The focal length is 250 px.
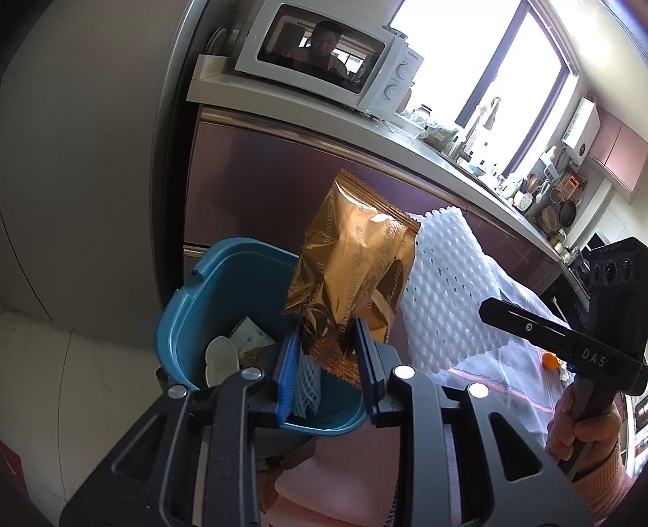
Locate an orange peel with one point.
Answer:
(551, 360)

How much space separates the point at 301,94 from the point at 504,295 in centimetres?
60.7

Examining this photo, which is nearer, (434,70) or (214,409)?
(214,409)

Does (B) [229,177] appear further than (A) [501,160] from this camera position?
No

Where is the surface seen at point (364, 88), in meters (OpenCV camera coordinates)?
(0.096, -0.441, 0.519)

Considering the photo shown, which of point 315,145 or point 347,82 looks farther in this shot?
point 347,82

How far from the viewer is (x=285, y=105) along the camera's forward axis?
1.202 ft

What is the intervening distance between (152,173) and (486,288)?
1.513ft

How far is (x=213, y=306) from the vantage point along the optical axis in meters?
0.28

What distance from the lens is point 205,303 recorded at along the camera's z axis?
0.25m

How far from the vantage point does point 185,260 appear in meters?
0.57

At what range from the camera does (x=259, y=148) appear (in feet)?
1.36

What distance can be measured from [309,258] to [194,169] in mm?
413

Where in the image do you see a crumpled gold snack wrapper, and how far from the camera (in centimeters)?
(352, 268), 12.5 centimeters

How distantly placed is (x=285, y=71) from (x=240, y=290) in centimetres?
51.5

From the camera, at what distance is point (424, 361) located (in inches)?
6.21

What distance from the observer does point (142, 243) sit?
0.39m

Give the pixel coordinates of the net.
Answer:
(446,292)

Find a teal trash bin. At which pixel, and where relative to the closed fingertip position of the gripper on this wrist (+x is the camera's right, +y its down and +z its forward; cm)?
[195, 320], offset (-13.6, 2.6, 9.7)

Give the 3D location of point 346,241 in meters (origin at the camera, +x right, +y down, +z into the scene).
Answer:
(0.010, -0.011, 0.129)

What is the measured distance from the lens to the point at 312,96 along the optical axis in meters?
0.53
